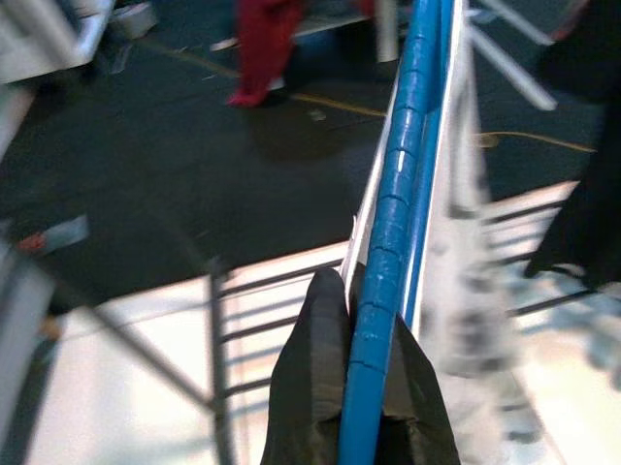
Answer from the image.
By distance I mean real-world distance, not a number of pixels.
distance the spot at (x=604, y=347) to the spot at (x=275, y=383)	37.0 inches.
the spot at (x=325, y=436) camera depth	2.3 inches.
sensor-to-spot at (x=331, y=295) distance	3.1 inches.
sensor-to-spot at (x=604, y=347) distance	30.6 inches.
